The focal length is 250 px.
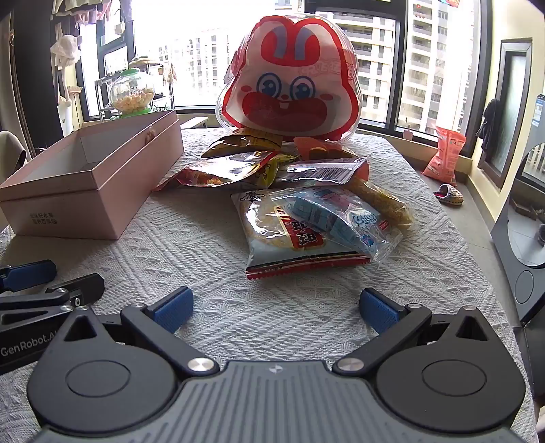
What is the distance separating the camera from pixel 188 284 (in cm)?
15.6

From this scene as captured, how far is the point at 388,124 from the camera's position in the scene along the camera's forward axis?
5.380ft

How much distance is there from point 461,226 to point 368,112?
3.647ft

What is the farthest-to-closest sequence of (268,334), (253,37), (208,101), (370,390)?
1. (208,101)
2. (253,37)
3. (268,334)
4. (370,390)

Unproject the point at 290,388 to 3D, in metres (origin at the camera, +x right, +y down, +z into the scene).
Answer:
(0.003, 0.035, 0.048)

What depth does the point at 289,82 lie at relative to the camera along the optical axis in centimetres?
30.3

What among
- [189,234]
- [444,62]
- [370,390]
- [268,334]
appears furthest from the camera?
[444,62]

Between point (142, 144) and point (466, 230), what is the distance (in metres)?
1.416

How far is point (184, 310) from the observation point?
122 mm

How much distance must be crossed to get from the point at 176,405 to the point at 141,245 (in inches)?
6.66

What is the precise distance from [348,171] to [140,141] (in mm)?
199

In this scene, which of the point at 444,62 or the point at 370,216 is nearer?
the point at 370,216

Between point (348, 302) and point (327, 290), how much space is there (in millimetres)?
15

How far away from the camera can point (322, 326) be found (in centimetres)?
13.3

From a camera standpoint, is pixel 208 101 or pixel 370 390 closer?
pixel 370 390

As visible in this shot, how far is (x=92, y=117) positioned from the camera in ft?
8.606

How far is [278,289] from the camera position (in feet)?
0.506

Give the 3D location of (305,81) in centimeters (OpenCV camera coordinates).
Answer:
(3.9, -20.0, 30.0)

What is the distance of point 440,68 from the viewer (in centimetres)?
127.3

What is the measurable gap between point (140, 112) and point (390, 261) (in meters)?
0.435

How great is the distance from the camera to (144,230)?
19.8 cm

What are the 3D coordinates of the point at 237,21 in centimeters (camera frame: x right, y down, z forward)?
(-32.0, -175.9, 158.9)

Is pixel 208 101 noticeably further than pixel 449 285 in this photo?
Yes
